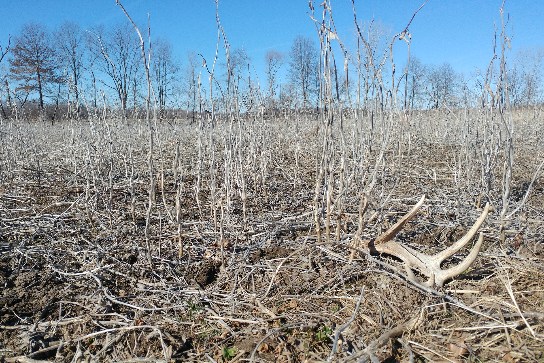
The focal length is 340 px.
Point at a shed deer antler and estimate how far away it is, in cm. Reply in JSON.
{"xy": [425, 259], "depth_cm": 109.3}
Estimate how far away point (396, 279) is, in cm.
107.5
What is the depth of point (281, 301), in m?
1.028
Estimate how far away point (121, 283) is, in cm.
113.7
